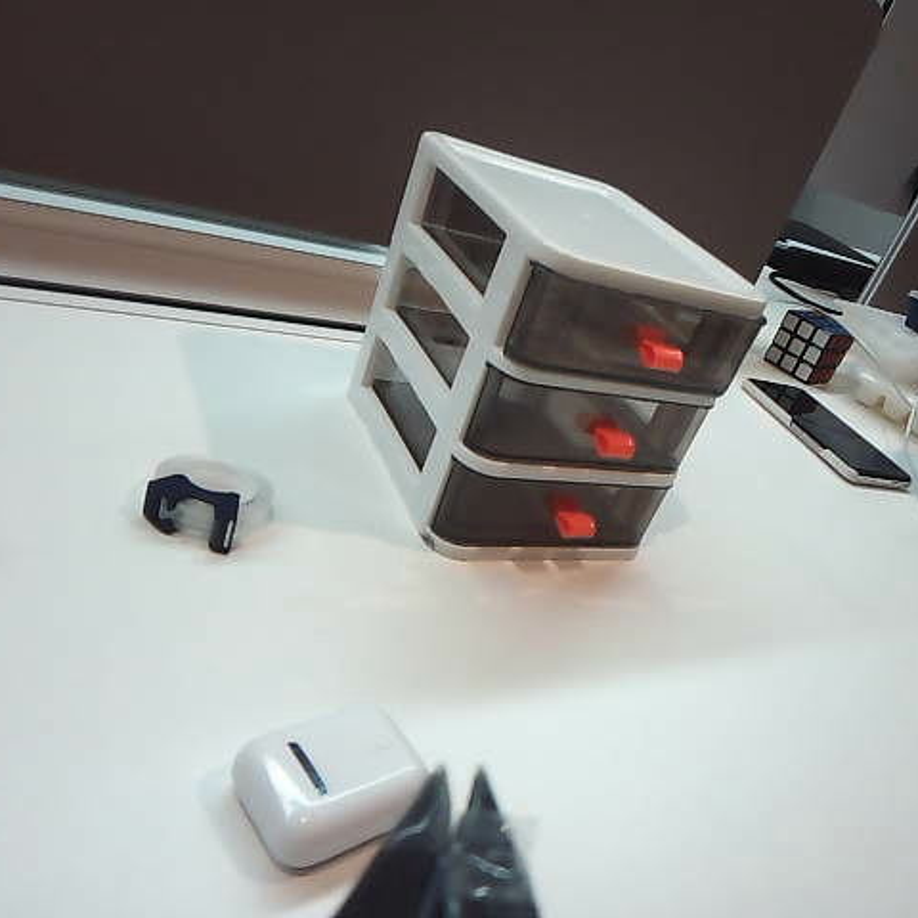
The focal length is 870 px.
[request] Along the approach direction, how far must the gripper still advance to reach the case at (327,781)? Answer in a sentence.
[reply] Counting only the direction the gripper points, the case at (327,781) is ahead of the jaw tips by 0.115 m.
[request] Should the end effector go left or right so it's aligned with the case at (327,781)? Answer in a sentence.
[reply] Relative to my fingers, the case at (327,781) is on my left.
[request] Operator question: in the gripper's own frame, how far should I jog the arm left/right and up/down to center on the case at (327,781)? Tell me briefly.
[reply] Move 0.056 m left and 0.130 m down.
